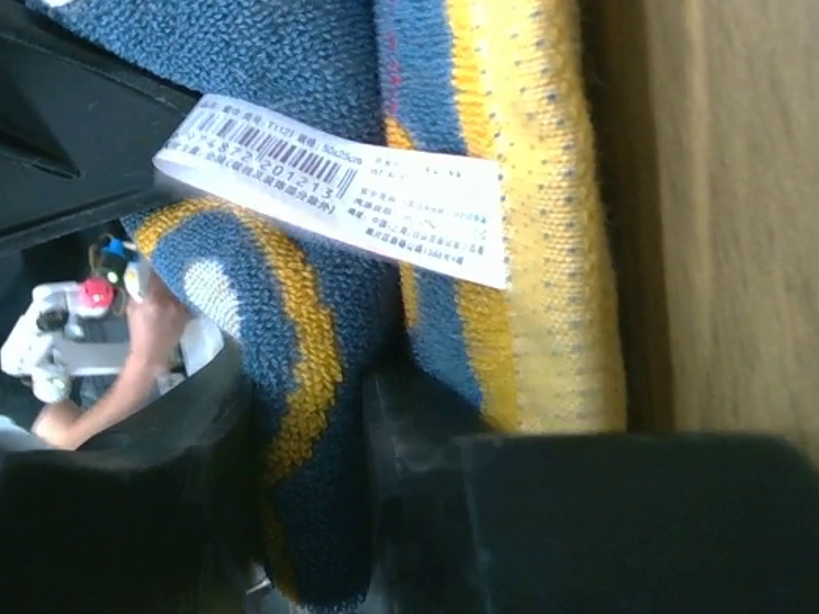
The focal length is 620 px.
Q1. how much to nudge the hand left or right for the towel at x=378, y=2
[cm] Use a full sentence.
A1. To line the gripper up with the towel at x=378, y=2, it needs to move 1.1 centimetres right.

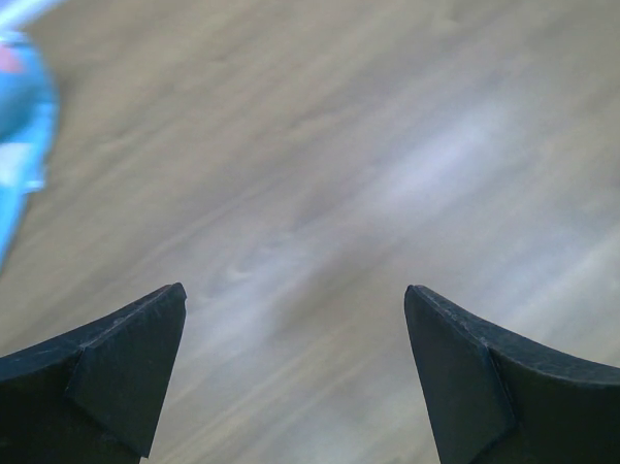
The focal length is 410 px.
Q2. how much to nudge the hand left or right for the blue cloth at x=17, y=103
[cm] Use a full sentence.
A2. To line the gripper up with the blue cloth at x=17, y=103, it needs to move 24.4 centimetres left.

